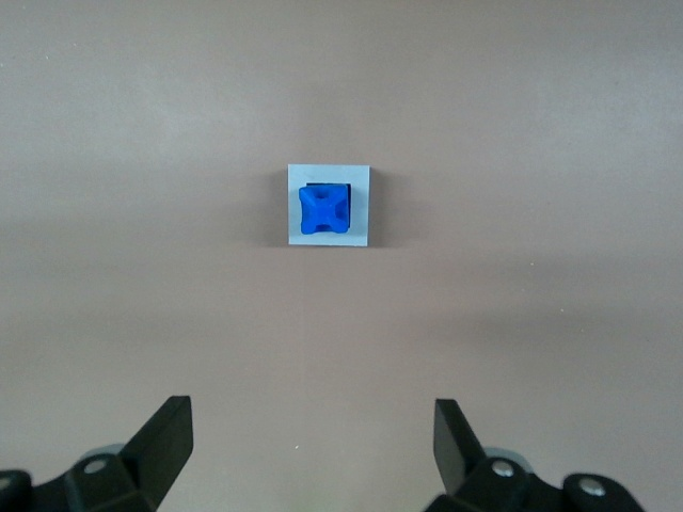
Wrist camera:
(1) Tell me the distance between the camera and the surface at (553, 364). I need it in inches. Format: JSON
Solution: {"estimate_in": 22.6}
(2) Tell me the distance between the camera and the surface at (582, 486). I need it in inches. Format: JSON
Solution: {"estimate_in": 3.5}
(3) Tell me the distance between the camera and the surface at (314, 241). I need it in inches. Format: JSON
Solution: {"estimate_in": 18.6}
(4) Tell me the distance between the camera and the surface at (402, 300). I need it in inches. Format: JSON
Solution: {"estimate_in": 22.2}
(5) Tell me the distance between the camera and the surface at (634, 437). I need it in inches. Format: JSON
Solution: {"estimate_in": 23.4}
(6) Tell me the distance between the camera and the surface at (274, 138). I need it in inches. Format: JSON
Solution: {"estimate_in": 20.7}
